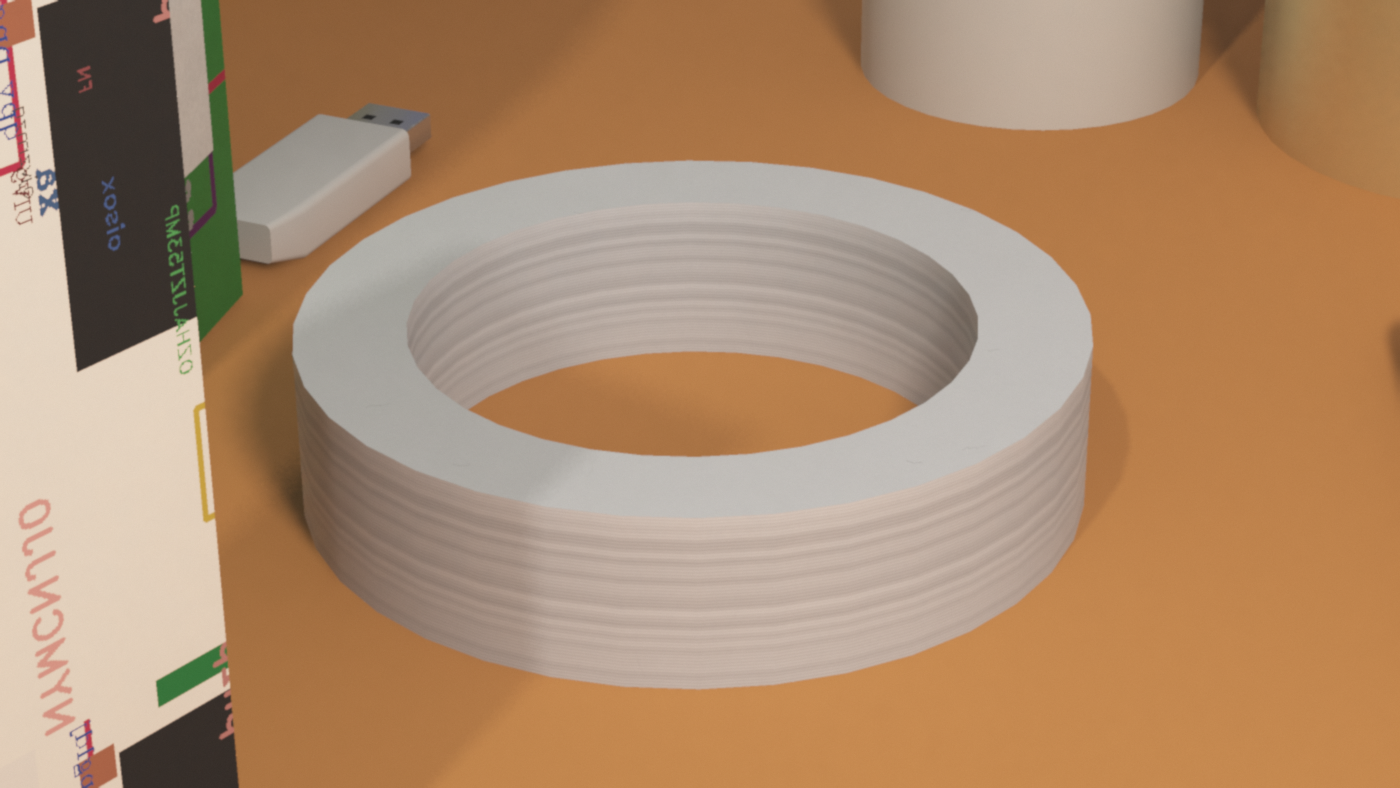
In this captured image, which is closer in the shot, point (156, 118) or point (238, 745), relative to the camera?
point (156, 118)

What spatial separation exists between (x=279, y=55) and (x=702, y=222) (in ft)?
0.47

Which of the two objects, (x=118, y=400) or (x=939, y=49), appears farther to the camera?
(x=939, y=49)

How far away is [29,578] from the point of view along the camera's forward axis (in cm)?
29.2

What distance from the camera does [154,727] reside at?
0.31m

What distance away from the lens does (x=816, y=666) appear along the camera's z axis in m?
0.39

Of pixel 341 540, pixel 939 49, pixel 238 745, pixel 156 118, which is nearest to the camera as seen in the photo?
pixel 156 118

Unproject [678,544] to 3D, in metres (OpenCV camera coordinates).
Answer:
(-0.003, 0.018, 0.375)

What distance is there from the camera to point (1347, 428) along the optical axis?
17.41 inches

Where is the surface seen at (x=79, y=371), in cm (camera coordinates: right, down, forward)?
(-5.7, -0.2, 28.9)

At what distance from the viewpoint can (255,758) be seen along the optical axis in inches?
14.63

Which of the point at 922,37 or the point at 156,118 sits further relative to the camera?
the point at 922,37

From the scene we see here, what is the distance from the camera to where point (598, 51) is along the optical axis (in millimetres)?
571

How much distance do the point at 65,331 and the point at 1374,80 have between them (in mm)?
279

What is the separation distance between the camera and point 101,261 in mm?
287

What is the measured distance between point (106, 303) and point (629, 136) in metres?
0.25

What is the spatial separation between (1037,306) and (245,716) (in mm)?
120

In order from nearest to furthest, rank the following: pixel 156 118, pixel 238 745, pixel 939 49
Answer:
pixel 156 118, pixel 238 745, pixel 939 49

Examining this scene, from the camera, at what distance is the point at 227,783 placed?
0.32 metres

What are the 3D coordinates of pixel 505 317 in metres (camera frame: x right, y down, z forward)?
(-0.028, -0.011, 0.449)

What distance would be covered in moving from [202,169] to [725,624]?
125 millimetres

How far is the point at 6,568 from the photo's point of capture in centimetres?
28.9
